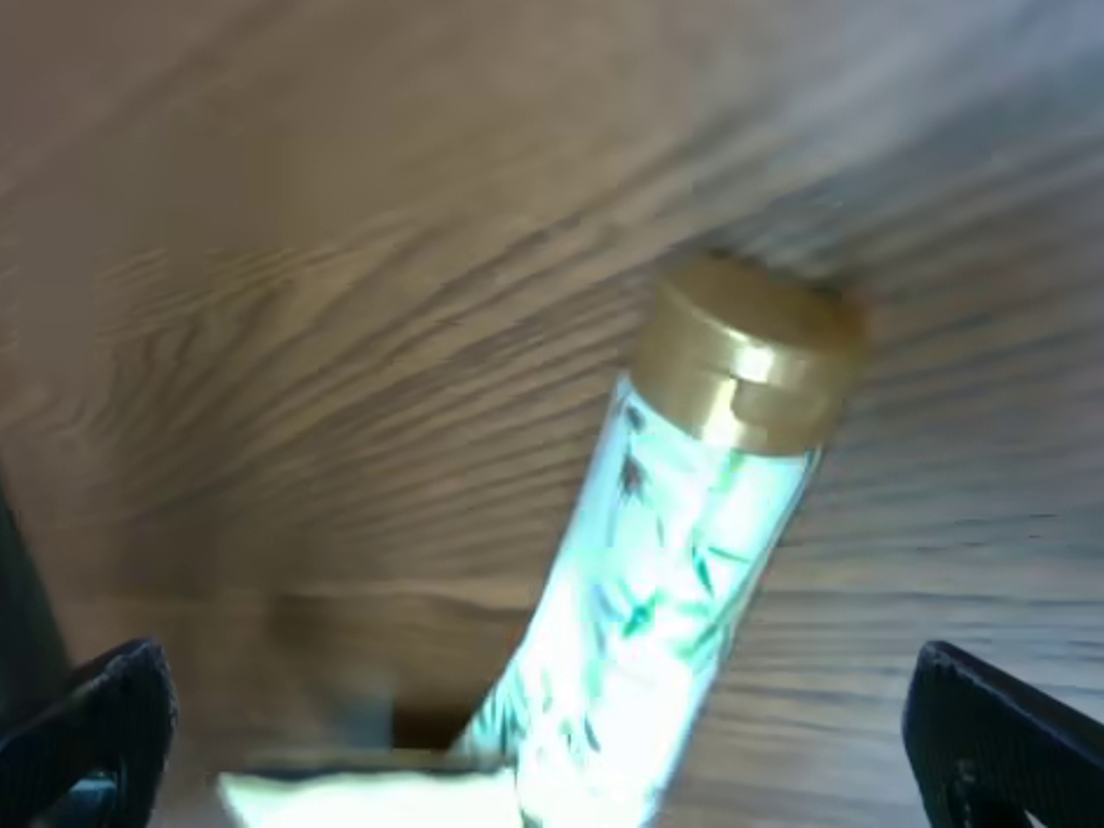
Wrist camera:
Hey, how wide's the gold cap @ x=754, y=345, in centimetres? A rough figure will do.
4 cm

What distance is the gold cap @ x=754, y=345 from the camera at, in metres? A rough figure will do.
0.15 m

